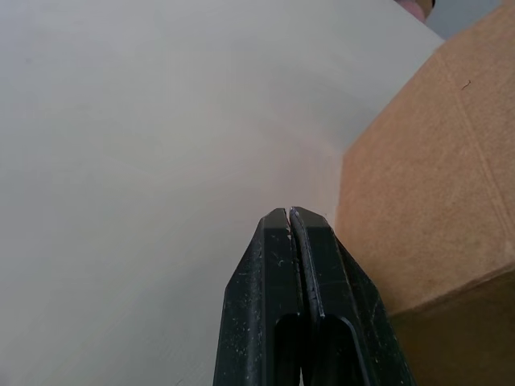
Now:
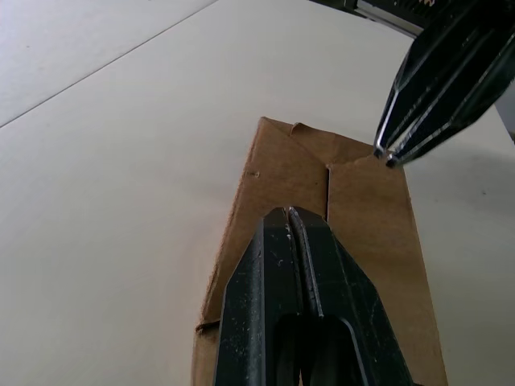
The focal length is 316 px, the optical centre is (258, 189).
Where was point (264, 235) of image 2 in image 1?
on the gripper
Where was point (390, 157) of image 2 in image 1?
moved
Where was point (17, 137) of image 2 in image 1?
out of view
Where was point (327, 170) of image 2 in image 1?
moved
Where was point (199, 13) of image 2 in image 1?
out of view
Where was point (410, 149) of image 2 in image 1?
moved
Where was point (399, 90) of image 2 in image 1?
moved
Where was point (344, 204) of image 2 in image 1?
moved
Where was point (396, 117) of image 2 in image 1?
moved
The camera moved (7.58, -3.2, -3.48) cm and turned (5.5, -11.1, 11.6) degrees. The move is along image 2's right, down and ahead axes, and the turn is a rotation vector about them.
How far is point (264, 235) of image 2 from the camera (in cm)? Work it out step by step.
In image 1: it moves with the camera, so can't triangulate
Estimated depth ≈ 7.5 cm
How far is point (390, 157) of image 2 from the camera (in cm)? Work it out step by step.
In image 1: it moved, so can't triangulate
Estimated depth ≈ 9.2 cm
